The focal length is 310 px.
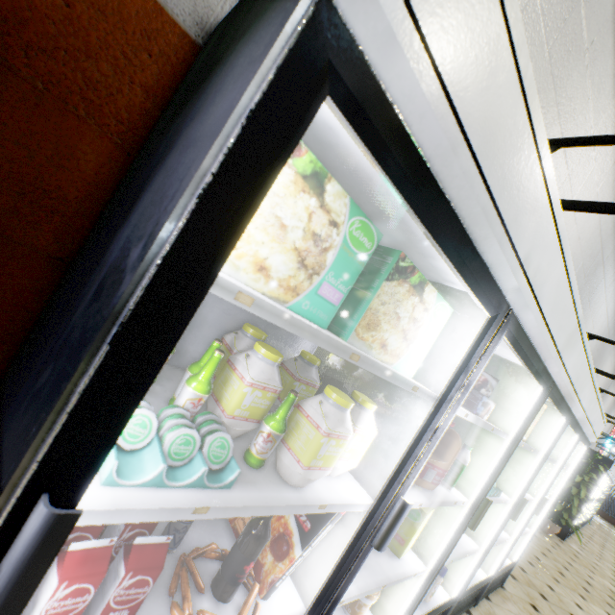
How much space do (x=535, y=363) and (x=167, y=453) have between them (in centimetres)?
152

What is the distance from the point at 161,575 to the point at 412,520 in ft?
4.30

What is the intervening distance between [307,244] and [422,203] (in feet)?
0.81

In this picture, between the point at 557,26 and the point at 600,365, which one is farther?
the point at 600,365

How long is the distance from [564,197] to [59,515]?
418 centimetres

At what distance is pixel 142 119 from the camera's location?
1.06m

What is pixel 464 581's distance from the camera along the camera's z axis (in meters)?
2.30

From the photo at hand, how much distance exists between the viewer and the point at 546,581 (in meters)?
4.55

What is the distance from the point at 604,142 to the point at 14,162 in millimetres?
2759

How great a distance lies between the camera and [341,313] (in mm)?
885

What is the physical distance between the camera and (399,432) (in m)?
1.10

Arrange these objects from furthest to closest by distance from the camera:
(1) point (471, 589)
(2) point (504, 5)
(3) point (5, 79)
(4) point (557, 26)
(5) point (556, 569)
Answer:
(5) point (556, 569)
(1) point (471, 589)
(4) point (557, 26)
(3) point (5, 79)
(2) point (504, 5)

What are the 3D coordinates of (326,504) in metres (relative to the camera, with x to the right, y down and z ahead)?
(0.05, 0.57, 0.88)

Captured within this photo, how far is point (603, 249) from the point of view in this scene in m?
4.36

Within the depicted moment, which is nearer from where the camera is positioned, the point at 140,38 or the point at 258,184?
the point at 258,184

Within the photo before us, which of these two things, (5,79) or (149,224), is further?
(5,79)

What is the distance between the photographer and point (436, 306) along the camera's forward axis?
1.03 metres

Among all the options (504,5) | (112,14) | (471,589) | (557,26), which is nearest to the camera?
(504,5)

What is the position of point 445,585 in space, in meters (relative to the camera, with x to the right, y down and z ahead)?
(1.09, 2.20, 2.43)

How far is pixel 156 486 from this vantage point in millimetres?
602

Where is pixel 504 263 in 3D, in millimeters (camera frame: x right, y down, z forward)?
(551, -123, 863)

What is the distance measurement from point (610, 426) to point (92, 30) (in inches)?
775

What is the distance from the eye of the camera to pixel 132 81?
1.01m
